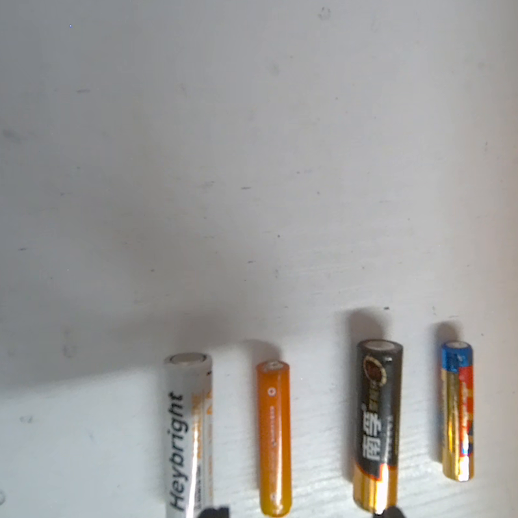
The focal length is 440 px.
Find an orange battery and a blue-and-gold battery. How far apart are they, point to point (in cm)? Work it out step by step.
Orange battery: at (272, 373), depth ≈ 12.8 cm
Blue-and-gold battery: at (454, 351), depth ≈ 13.9 cm
Gap in the image plane ≈ 5.7 cm
Depth gap = 13.9 - 12.8 = 1.1 cm
Straight-line distance = sqrt(gap in the image plane^2 + depth gap^2) = sqrt(5.7^2 + 1.1^2) = 5.8 cm
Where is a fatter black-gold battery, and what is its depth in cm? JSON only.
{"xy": [381, 354], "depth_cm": 12.9}
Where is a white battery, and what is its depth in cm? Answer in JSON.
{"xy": [186, 370], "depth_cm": 11.9}
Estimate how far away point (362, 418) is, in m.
0.13
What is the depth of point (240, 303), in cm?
13.2
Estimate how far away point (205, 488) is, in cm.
12.5
